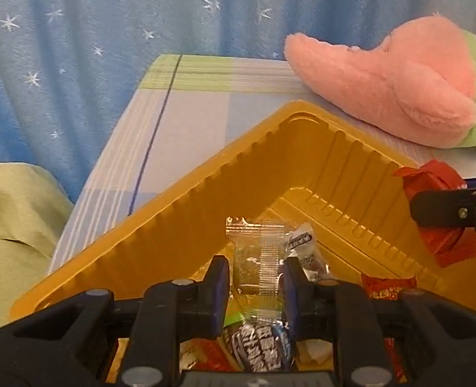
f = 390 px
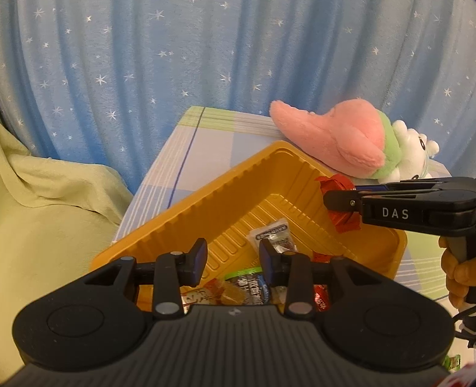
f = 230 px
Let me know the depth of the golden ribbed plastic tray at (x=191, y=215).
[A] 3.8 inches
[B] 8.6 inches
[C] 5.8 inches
B
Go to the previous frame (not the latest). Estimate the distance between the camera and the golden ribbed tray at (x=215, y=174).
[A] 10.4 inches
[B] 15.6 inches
A
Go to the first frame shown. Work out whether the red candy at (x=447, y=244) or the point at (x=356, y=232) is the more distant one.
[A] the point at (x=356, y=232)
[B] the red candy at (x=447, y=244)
A
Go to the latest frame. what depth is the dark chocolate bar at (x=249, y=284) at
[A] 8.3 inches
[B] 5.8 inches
A
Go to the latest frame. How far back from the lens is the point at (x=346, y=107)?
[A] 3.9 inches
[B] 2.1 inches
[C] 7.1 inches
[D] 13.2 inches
D
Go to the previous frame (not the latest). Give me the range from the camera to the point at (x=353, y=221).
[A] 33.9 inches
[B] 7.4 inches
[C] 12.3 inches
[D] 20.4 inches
C
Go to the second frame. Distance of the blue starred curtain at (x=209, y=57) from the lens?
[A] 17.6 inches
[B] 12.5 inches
A
